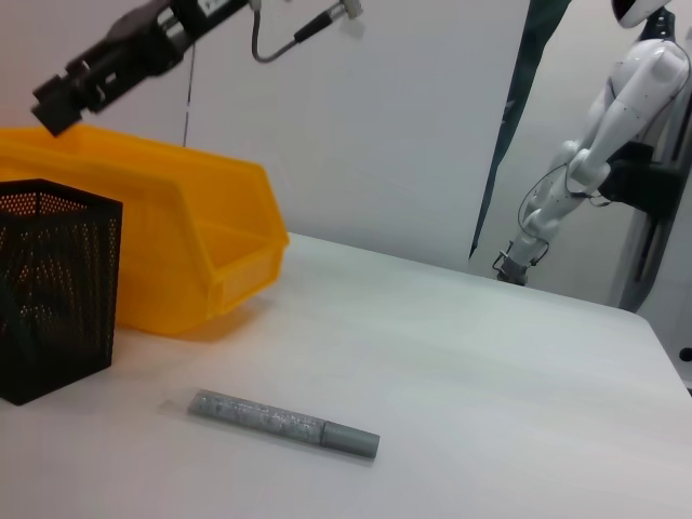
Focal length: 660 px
At what distance from the camera does the surface at (x=663, y=180) appear? [m] Reply in plain English.
Answer:
The distance between the lens and the surface at (x=663, y=180) is 1.881 metres.
What is the distance between the camera and the surface at (x=51, y=152)? [m] Reply in plain English.
Answer:
The surface at (x=51, y=152) has a depth from the camera of 0.462 metres.
distance the surface at (x=20, y=455) and the surface at (x=663, y=180)
[m] Reply in plain English.
Answer:
The estimated distance from the surface at (x=663, y=180) to the surface at (x=20, y=455) is 1.915 metres.
